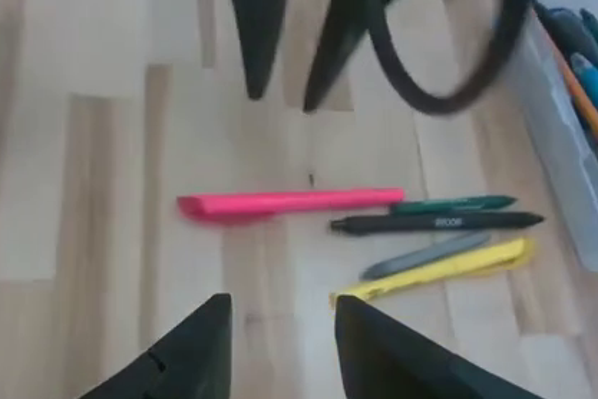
Q: Estimate the straight-line distance from the gripper tips to the green pen near <483, 201>. Measure in centimeters. Return JSON.
A: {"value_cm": 23.9}
Q: Quick check: fingertips to the black pen near <362, 224>, along the approach axis, how far (centimeters)? Return JSON.
A: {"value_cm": 16.3}
Q: How far apart are the fingertips and the yellow pen near <499, 257> (centimeters)? Return JSON.
A: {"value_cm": 22.4}
Q: Ignoring left-right and up-down, how far ahead of the fingers along the tool axis is the pink marker near <205, 207> (centimeters)? Return JSON.
A: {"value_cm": 14.8}
